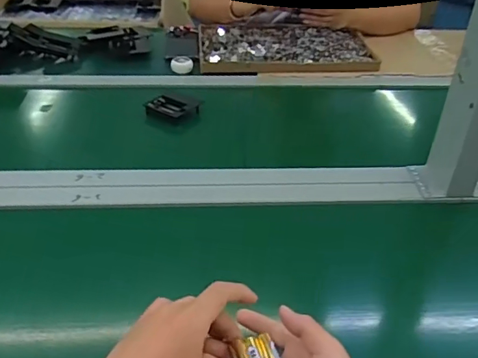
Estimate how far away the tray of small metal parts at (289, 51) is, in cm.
113.3
